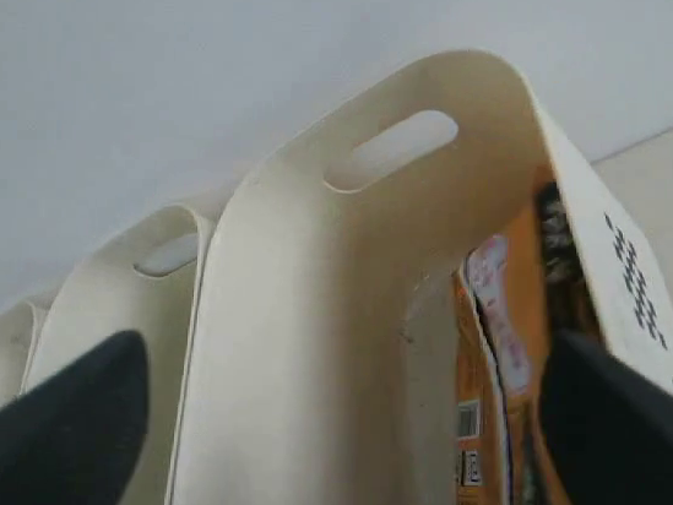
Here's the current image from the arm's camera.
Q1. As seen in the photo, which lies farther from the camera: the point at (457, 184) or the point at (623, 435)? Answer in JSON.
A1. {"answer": "point at (457, 184)"}

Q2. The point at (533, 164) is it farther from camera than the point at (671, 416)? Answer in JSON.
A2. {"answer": true}

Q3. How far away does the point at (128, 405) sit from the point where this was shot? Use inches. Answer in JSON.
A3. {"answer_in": 4.4}

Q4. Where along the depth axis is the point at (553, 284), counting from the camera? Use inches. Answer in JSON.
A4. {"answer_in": 7.9}

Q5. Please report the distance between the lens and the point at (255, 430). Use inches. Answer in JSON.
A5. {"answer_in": 11.1}

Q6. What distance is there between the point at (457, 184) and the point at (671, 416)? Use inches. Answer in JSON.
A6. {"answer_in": 8.7}

